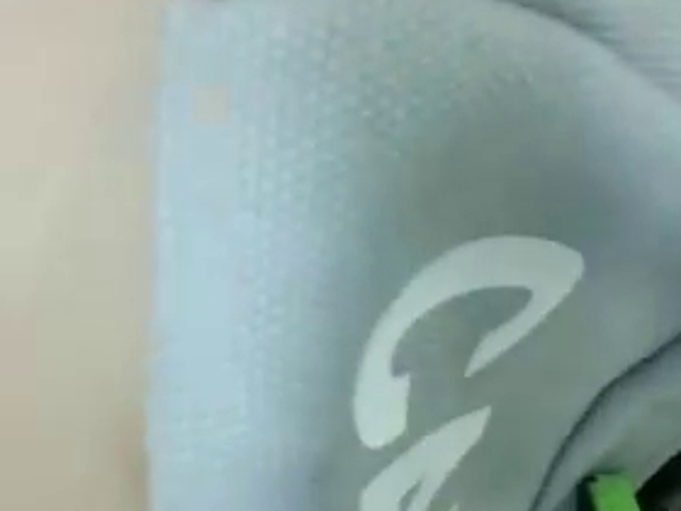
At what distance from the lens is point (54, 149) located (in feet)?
0.509

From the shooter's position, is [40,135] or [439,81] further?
[40,135]

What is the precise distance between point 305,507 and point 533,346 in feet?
0.113

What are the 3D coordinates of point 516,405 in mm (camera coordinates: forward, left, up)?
(102, -21, -18)

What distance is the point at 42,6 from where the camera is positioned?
14.6 cm

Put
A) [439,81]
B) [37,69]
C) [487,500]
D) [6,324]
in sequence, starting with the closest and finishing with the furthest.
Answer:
[439,81], [487,500], [37,69], [6,324]

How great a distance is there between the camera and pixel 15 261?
16.5cm

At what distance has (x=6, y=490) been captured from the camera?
0.188m

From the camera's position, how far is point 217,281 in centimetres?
7.1

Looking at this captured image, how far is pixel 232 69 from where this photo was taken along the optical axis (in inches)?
2.58

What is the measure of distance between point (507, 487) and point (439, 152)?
5.8 centimetres

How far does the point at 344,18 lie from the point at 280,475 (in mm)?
39

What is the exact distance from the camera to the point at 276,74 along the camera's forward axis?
65mm

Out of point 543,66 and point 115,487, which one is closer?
point 543,66

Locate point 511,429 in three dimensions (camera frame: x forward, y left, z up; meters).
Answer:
(0.105, -0.021, -0.021)

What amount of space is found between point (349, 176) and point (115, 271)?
0.105m

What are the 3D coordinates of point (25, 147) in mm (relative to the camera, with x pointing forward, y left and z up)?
(156, 59, 21)

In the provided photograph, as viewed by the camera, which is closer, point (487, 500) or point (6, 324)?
point (487, 500)

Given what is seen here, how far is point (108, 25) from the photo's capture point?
14.5cm

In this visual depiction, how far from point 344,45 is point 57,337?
0.409 feet

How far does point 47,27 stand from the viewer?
0.483 ft

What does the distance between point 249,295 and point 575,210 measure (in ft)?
0.116

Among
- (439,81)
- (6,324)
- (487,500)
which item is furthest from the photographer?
(6,324)
